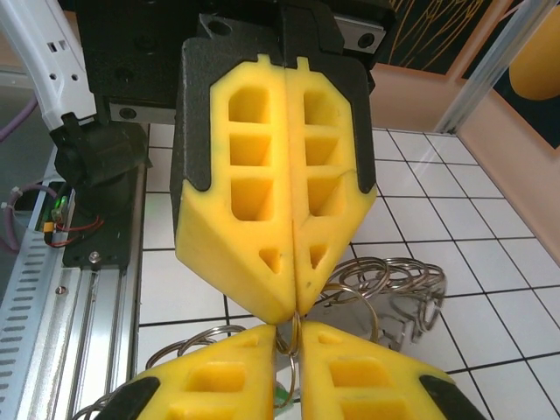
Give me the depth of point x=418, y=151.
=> 75 centimetres
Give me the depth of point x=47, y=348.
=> 34 centimetres
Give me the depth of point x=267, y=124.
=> 8 centimetres
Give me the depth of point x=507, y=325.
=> 50 centimetres
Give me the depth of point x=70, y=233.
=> 42 centimetres
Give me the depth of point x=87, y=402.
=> 32 centimetres
